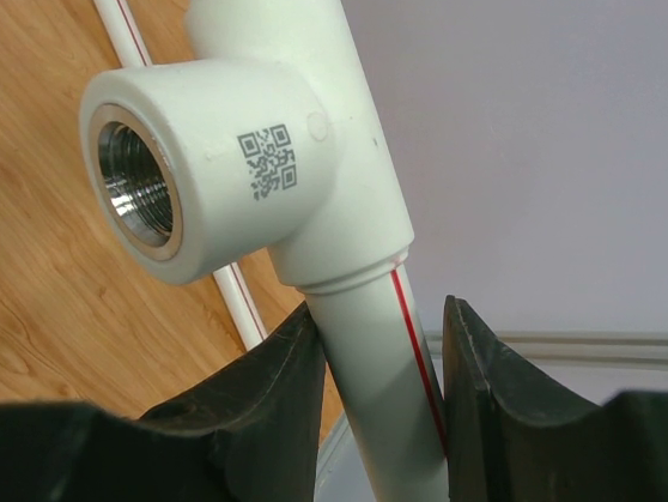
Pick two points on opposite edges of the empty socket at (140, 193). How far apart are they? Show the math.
Physical span ≈ 2.8 cm
Endpoints: (98, 109), (171, 256)
Apparent span = √((171 − 98)² + (256 − 109)²) = 164 px
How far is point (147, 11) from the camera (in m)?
0.49
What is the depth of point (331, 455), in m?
0.62
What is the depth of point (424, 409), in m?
0.13
